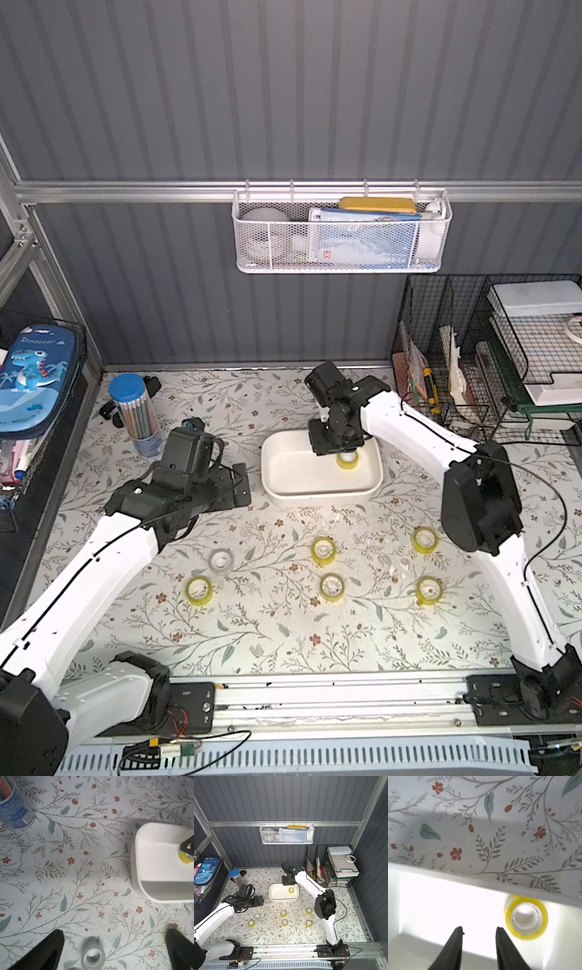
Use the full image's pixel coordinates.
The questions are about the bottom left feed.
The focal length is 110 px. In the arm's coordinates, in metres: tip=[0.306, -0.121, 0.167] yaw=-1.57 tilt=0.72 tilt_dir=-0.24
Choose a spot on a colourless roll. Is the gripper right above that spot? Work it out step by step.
Colourless roll: pixel (92, 956)
Going straight down, the gripper lands at: (99, 913)
Gap right in the picture ≈ -0.011 m
Gap up in the picture ≈ -0.082 m
Picture right, in the arm's axes = (cos(yaw), sin(yaw)) = (cos(-1.57), sin(-1.57)) = (0.001, -1.000)
Picture up, in the arm's axes = (-sin(yaw), cos(yaw)) = (1.000, 0.001)
Move = gap right × picture right + gap up × picture up = -0.011 × (0.001, -1.000) + (-0.082) × (1.000, 0.001) = (-0.082, 0.011) m
New position = tip + move = (0.306, -0.121) + (-0.082, 0.011) = (0.224, -0.110) m
Distance to move = √((-0.082)² + 0.011²) = 0.083 m
Lined up (within 0.02 m)? 0.083 ≥ 0.02, so no
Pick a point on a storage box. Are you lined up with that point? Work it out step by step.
Storage box: pixel (177, 901)
Going straight down, the gripper lands at: (99, 913)
Gap right in the picture ≈ 0.150 m
Gap up in the picture ≈ 0.025 m
Picture right, in the arm's axes = (cos(yaw), sin(yaw)) = (cos(-1.57), sin(-1.57)) = (0.001, -1.000)
Picture up, in the arm's axes = (-sin(yaw), cos(yaw)) = (1.000, 0.001)
Move = gap right × picture right + gap up × picture up = 0.150 × (0.001, -1.000) + 0.025 × (1.000, 0.001) = (0.025, -0.150) m
New position = tip + move = (0.306, -0.121) + (0.025, -0.150) = (0.331, -0.271) m
Distance to move = √(0.025² + (-0.150)²) = 0.152 m
Lined up (within 0.02 m)? 0.152 ≥ 0.02, so no
